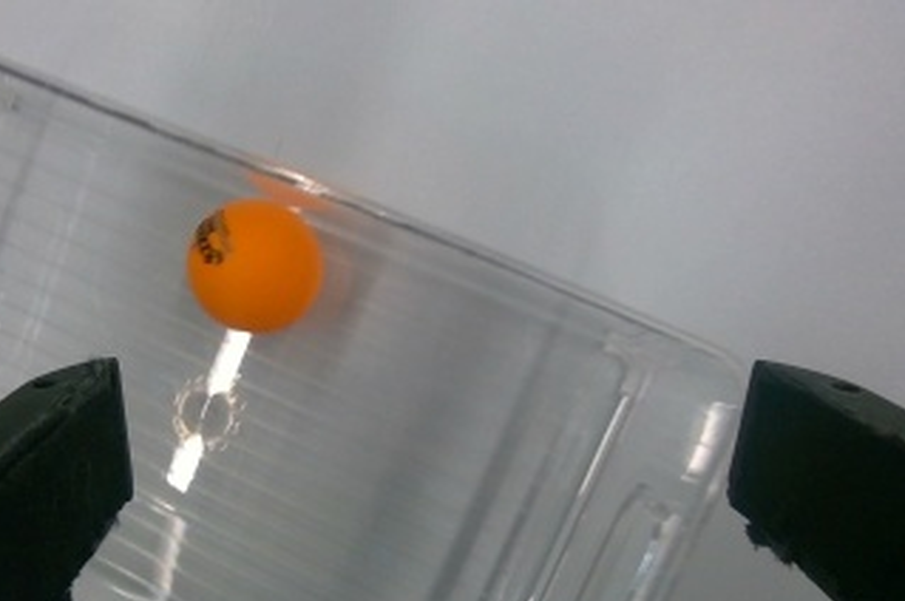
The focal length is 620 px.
Input: For a 1 in opening, is the orange ball narrow enough? Return a boolean.
Output: False
